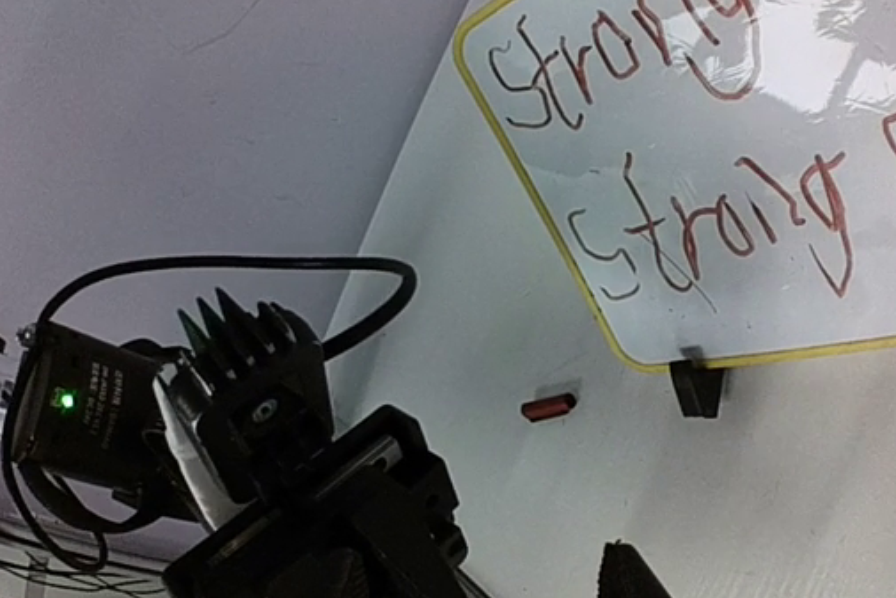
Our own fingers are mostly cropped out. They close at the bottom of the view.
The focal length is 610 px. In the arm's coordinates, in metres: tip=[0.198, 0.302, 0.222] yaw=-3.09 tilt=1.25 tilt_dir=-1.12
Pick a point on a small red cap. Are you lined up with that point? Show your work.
Small red cap: at (547, 409)
Going straight down, the gripper lands at: (869, 561)
Gap right in the picture: about -0.186 m
Gap up in the picture: about 0.137 m
Picture right, in the arm's axes = (cos(yaw), sin(yaw)) = (cos(-3.09), sin(-3.09)) = (-0.999, -0.052)
Picture up, in the arm's axes = (-sin(yaw), cos(yaw)) = (0.052, -0.999)
Move = gap right * picture right + gap up * picture up = -0.186 * (-0.999, -0.052) + 0.137 * (0.052, -0.999) = (0.193, -0.127) m
Target = tip + move = (0.198, 0.302) + (0.193, -0.127) = (0.391, 0.175) m
Length of the move = sqrt(0.193^2 + (-0.127)^2) = 0.231 m
Lined up (within 0.02 m)? 0.231 >= 0.02, so no
